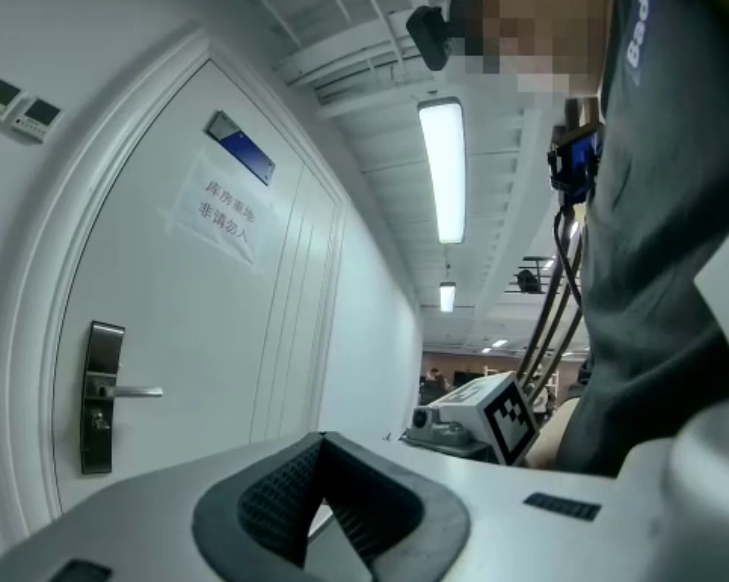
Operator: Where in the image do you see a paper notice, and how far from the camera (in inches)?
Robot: (224,217), 22.7 inches
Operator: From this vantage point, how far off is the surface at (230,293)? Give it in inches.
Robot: 23.2 inches.
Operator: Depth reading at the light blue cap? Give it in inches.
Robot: I can't tell, because I don't see any light blue cap.
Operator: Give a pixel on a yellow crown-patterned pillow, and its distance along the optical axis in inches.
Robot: I don't see a yellow crown-patterned pillow.
